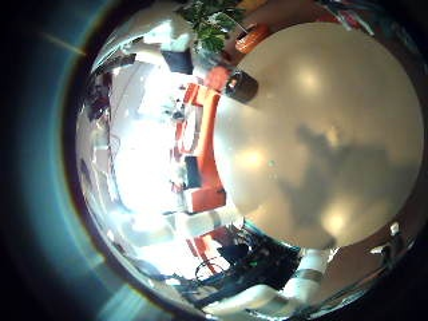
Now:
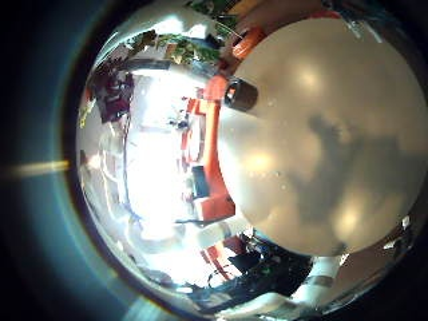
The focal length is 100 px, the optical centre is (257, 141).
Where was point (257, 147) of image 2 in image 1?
[253, 139]
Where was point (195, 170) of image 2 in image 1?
[188, 160]
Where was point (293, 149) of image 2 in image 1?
[288, 142]
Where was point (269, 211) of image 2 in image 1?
[260, 203]
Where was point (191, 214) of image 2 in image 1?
[181, 205]
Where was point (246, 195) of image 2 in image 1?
[239, 186]
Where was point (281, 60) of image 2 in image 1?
[284, 58]
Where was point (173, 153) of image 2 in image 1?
[166, 142]
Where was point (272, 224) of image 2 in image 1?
[262, 215]
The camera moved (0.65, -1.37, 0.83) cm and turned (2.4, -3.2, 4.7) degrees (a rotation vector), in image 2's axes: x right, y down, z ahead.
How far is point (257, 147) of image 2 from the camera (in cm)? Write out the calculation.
Match in image 1: (253, 139)
Lens distortion: small
Corrected for the turn = (253, 139) rotated by (-2.4, 3.2, -4.7) degrees = (259, 143)
Parallax in y = 143 - 147 = -4 px, too small to triangulate
Depth by eye ≈ 34.6 cm
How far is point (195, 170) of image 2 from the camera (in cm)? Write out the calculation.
Match in image 1: (188, 160)
Lens distortion: too large to triangulate
Depth by eye ≈ 98.1 cm
